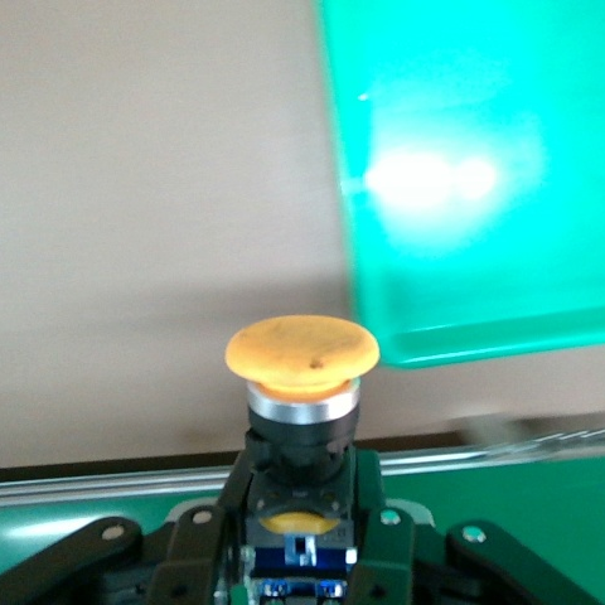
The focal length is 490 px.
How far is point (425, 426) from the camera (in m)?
0.35
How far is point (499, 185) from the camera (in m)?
0.33
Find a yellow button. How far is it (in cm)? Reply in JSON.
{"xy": [303, 358], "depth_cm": 12.4}
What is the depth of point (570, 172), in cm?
32.8
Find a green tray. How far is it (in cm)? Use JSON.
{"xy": [537, 150], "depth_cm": 32.5}
